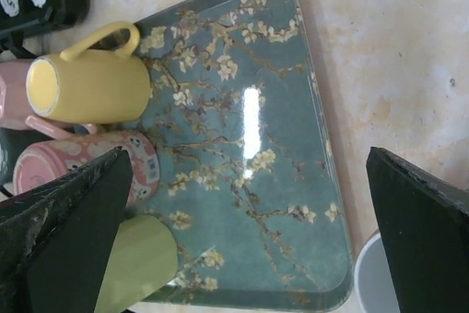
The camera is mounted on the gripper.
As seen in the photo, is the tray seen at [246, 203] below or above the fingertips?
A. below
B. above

A

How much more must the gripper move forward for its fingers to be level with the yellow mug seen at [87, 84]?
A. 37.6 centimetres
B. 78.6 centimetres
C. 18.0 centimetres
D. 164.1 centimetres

C

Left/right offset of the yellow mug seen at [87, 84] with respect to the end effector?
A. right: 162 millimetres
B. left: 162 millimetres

B

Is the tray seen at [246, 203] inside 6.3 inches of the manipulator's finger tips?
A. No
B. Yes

A

